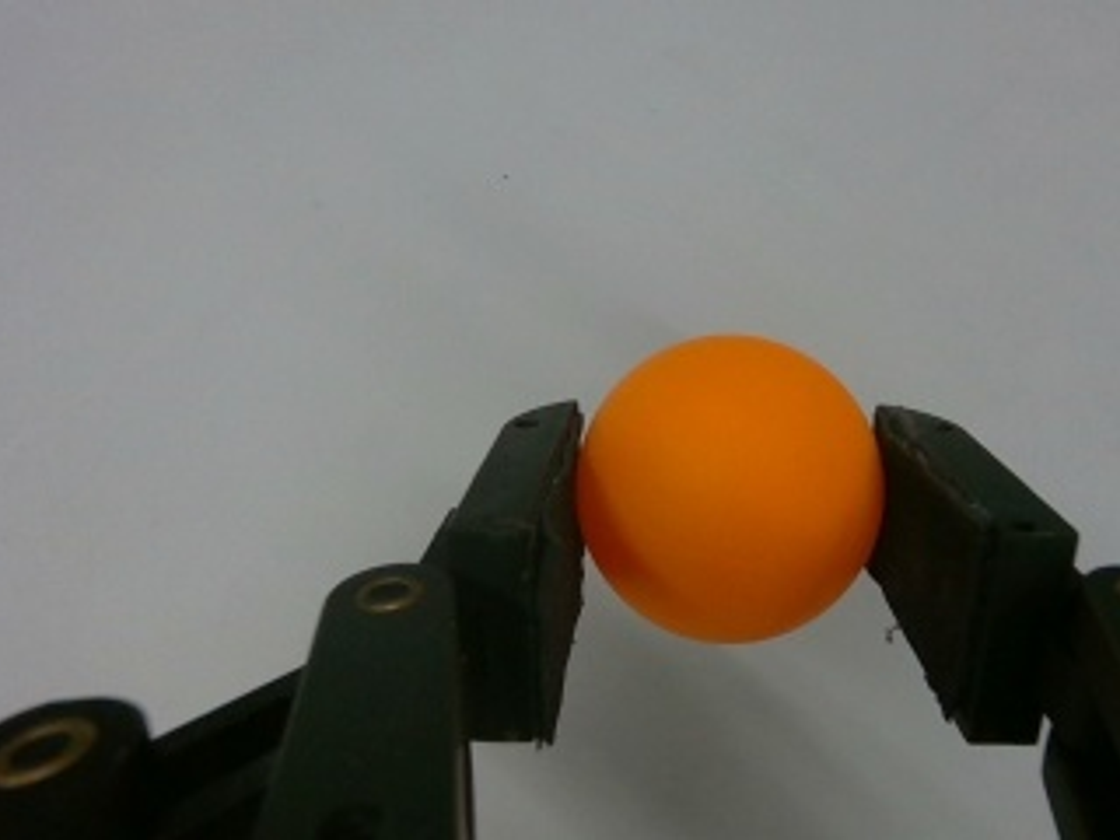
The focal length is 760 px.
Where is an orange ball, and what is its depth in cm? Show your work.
Position in the image: (729, 463)
Endpoints: (579, 488), (880, 488)
Size in pixels = 880 - 579 = 301 px
Physical size: about 3.6 cm
Distance from the camera = focal length * physical size / size in pixels = 760 * 3.6 / 301 = 9.1 cm
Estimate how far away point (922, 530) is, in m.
0.084
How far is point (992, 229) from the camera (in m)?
0.207
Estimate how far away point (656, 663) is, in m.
0.152
